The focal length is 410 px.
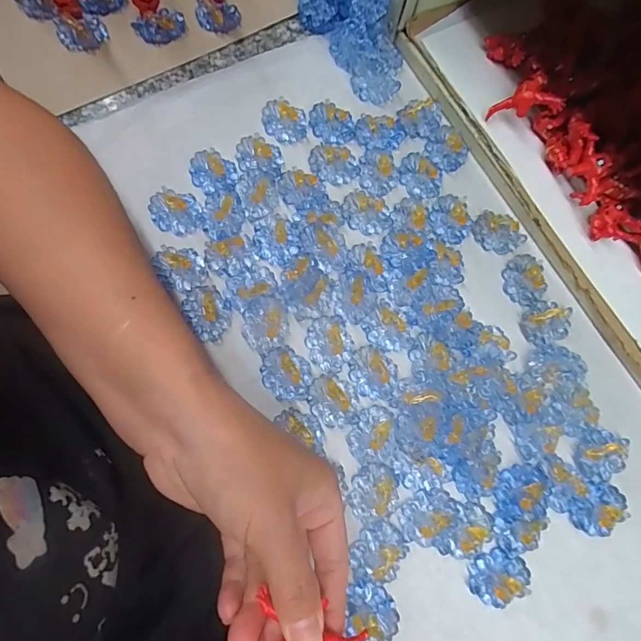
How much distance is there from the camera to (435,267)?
28.7 cm

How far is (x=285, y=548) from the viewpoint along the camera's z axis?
16.3 centimetres

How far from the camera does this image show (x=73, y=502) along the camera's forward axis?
0.751ft

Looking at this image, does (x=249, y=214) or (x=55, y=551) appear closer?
(x=55, y=551)

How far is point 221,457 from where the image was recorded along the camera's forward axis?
160mm

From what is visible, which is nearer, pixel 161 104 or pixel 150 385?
pixel 150 385

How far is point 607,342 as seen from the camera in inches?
11.26

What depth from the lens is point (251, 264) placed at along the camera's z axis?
11.39 inches

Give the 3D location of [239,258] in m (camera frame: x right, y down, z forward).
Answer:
(-0.057, -0.043, 0.288)

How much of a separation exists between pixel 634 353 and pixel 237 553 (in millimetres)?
278

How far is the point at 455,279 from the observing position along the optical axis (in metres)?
0.295

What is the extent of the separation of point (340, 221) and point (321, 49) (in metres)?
0.146

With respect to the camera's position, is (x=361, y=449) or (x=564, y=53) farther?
(x=564, y=53)

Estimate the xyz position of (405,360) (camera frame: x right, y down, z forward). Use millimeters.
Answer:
(58, 28, 282)

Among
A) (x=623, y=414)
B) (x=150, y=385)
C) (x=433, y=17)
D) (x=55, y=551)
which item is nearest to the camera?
(x=150, y=385)

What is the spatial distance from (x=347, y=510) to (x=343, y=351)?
0.100 metres

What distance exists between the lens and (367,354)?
0.909 feet

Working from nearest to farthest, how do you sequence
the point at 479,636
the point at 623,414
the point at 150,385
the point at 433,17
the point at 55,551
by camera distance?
the point at 150,385 → the point at 55,551 → the point at 479,636 → the point at 623,414 → the point at 433,17

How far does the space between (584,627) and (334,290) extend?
0.856ft

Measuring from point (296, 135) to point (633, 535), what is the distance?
1.175 ft

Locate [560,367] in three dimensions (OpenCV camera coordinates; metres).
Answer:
(0.160, 0.031, 0.274)

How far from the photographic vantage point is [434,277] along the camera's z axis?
0.290 meters
